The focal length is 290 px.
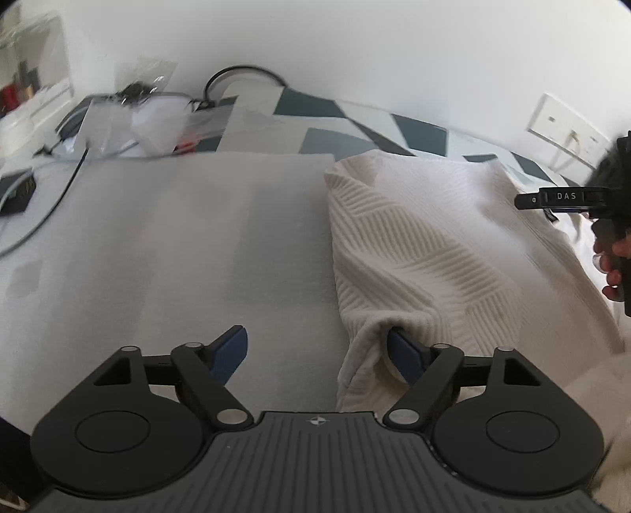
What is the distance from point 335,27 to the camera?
0.344 metres

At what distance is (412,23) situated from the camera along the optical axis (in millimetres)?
326

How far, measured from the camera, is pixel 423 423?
0.058 m

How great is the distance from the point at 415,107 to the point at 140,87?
48.0 cm

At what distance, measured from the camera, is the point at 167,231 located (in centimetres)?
23.7

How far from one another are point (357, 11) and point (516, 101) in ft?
1.107

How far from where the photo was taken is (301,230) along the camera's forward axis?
26.0 centimetres

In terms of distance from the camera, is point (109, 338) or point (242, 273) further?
point (242, 273)

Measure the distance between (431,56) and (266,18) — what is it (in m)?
0.269

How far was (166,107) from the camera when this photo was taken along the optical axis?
36.5 cm

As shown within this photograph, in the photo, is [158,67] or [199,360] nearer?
[199,360]

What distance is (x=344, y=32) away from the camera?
0.350 meters

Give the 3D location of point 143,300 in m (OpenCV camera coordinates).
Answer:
(-0.130, 0.030, 0.193)

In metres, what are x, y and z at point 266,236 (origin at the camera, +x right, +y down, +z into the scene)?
(-0.043, -0.021, 0.250)

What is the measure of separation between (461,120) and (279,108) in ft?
1.087

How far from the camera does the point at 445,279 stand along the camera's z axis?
7.60 inches

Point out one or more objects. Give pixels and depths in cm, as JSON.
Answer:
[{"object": "cream ribbed sweater", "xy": [426, 245], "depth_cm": 20.5}, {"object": "grey-white mat", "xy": [177, 245], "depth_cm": 22.9}]

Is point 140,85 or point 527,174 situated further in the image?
point 527,174
